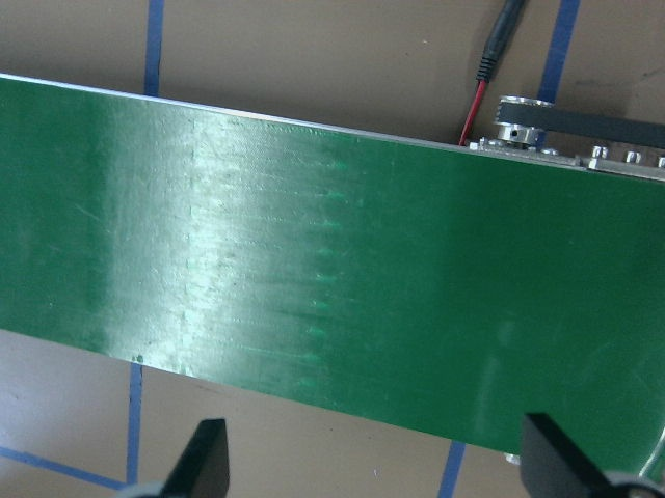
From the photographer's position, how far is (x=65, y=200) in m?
0.268

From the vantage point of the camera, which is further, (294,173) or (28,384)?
(28,384)

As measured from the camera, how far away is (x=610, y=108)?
10.59 inches

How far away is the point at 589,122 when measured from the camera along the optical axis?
22.5 centimetres

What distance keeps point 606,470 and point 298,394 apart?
0.545ft

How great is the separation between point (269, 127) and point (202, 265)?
0.276 ft

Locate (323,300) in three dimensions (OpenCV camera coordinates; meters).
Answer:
(-0.008, 0.029, 0.254)

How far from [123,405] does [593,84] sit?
1.304 feet

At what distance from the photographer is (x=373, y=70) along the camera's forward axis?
0.943 ft

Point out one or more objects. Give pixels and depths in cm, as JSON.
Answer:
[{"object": "belt", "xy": [311, 260], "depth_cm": 25.0}]

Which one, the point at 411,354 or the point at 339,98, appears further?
the point at 339,98

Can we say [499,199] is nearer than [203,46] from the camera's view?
Yes

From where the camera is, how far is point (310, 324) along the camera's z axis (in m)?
0.259

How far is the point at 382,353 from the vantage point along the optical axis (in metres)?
0.255

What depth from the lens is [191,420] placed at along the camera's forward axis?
37.1 centimetres

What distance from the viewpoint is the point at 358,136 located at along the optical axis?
9.07 inches

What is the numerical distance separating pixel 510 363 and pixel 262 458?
0.710 feet

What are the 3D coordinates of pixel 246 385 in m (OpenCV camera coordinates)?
(-0.053, 0.080, 0.274)
